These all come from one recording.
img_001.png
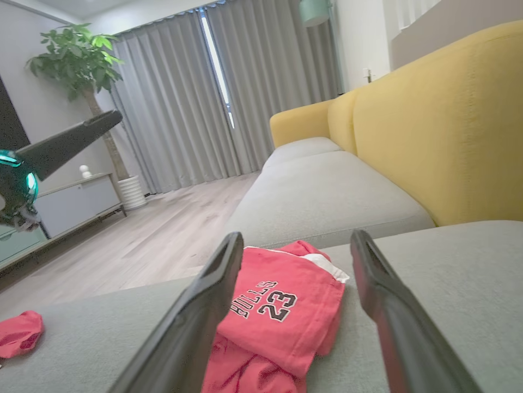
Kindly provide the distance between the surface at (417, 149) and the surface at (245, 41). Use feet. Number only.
10.8

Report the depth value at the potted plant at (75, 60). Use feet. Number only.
9.3

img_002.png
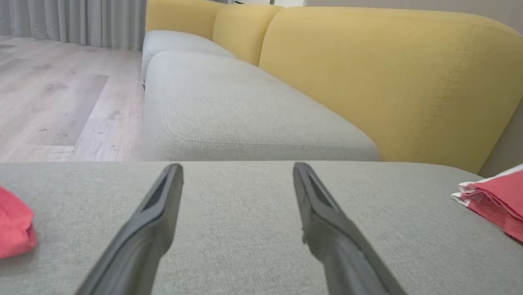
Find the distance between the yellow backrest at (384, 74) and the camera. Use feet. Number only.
2.6

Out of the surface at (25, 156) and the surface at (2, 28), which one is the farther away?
surface at (2, 28)

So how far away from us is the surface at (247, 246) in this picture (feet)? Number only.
0.8

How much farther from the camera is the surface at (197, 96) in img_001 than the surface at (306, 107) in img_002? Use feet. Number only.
9.3

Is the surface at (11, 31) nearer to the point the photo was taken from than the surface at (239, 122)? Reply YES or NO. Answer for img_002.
NO

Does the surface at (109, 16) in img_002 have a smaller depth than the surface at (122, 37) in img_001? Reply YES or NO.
YES

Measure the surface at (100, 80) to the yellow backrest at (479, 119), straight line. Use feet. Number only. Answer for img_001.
11.1

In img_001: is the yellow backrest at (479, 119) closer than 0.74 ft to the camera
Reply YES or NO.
NO

